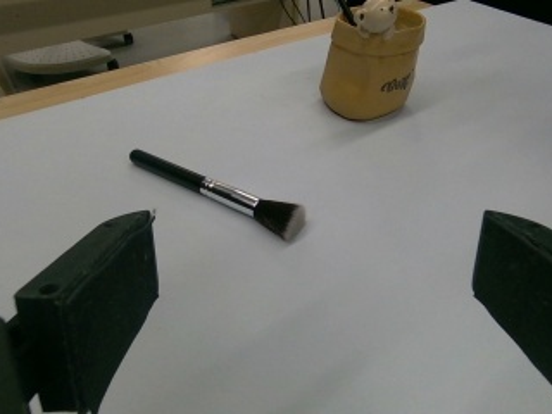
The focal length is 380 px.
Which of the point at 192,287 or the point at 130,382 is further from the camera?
the point at 192,287

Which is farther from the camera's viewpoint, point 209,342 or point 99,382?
point 209,342

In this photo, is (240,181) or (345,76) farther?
(345,76)

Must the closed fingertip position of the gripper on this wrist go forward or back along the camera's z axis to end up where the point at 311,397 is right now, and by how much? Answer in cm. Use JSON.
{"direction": "forward", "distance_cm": 5.8}

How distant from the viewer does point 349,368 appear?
18.1 centimetres

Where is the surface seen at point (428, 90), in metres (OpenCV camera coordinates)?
(0.156, -0.119, 0.382)

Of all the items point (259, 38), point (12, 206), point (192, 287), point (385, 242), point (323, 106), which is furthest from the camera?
point (259, 38)

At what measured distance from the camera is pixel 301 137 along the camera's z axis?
1.057ft

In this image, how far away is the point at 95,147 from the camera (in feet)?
1.026

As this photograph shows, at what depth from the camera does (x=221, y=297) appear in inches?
8.25

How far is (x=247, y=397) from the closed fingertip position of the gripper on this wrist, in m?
0.102

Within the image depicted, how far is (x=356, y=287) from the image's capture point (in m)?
0.214

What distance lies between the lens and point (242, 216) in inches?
10.04

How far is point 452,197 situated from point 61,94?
418 mm

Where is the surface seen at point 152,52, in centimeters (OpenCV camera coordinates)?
(-63.8, -79.7, 192.5)

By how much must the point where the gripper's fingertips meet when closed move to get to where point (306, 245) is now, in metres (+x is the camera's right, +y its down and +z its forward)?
(0.009, 0.017, 0.123)

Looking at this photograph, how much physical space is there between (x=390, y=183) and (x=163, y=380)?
0.199m

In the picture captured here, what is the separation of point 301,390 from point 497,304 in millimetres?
114

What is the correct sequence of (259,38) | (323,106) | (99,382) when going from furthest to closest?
(259,38) > (323,106) > (99,382)

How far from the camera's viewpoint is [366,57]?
0.985 ft

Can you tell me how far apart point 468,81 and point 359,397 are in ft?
1.170

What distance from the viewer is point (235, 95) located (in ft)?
1.231

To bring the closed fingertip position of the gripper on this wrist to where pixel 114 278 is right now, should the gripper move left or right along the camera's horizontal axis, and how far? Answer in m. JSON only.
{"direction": "left", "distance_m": 0.042}

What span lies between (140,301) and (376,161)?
0.812ft

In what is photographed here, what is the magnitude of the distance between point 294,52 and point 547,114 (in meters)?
0.274

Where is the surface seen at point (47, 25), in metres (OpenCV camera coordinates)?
(-0.741, -0.590, 1.203)

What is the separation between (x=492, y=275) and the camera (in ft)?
0.289
